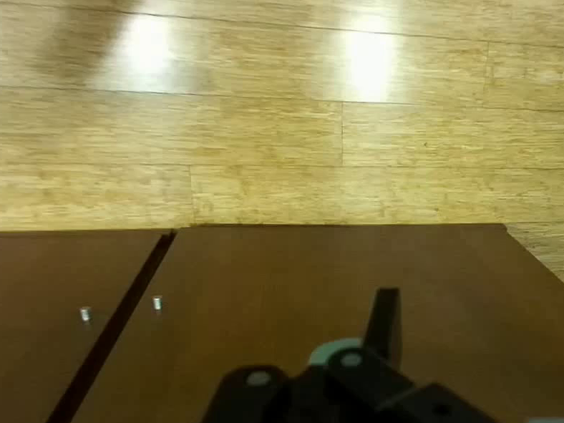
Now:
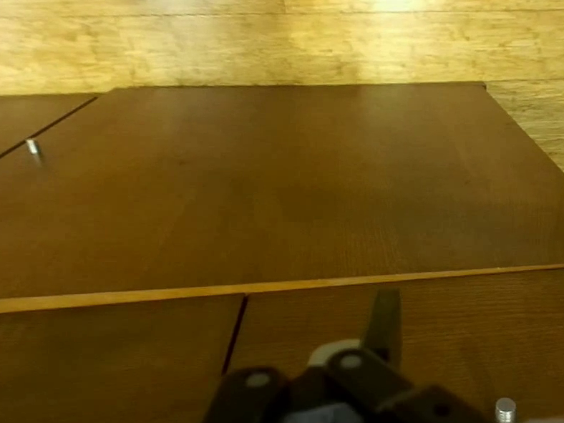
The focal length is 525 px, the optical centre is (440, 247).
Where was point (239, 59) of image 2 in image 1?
[295, 202]
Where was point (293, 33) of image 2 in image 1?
[346, 182]
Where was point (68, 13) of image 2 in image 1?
[147, 161]
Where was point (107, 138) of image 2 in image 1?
[211, 289]
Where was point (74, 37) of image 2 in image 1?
[148, 181]
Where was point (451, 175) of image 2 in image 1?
[532, 334]
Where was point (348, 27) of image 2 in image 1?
[394, 178]
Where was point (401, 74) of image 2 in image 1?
[434, 216]
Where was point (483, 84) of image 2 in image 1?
[503, 225]
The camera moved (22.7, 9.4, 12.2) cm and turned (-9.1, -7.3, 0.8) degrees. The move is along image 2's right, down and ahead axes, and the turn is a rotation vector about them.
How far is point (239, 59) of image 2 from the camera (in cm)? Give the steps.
Match in image 1: (295, 202)
Lens distortion: small
Without the rotation = (295, 202) rotated by (9.1, 7.3, -0.8) degrees = (361, 120)
Parallax in x = 361 - 239 = 122 px
Pixels from centre = 361 - 440 = -79 px
Depth = (focal length * move right - pixels from centre * move ahead) / parallax = (525 * 22.7 - (-79) * 12.2) / 122 = (11917.5 - (-963.8)) / 122 = 12881.3 / 122 = 105.6 cm
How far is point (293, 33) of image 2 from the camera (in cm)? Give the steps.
Match in image 1: (346, 182)
Lens distortion: small
Without the rotation = (346, 182) rotated by (9.1, 7.3, -0.8) degrees = (411, 97)
Parallax in x = 411 - 293 = 118 px
Pixels from centre = 411 - 440 = -29 px
Depth = (focal length * move right - pixels from centre * move ahead) / parallax = (525 * 22.7 - (-29) * 12.2) / 118 = (11917.5 - (-353.8)) / 118 = 12271.3 / 118 = 104.0 cm
